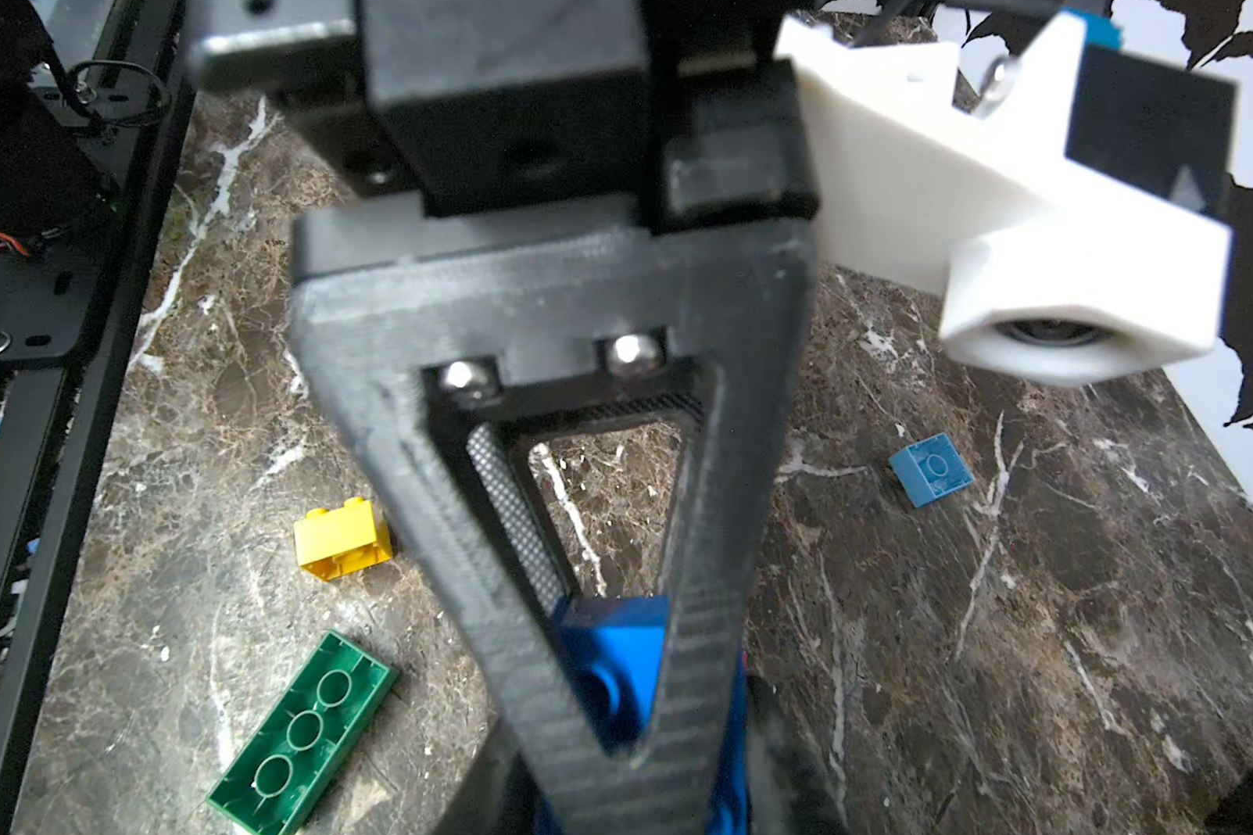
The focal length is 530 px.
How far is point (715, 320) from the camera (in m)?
0.061
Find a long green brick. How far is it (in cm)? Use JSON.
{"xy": [269, 790], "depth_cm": 20.2}
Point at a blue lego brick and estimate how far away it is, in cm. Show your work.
Pixel: (931, 468)
Edge pixels: (903, 485), (958, 454)
Span in pixels = √((958 − 903)² + (485 − 454)²) = 63 px
Actual span ≈ 3.9 cm
Distance from the camera = focal length × actual span / span in pixels = 530 × 3.9 / 63 = 32.8 cm
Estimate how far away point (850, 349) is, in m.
0.374
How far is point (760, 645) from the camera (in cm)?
27.5
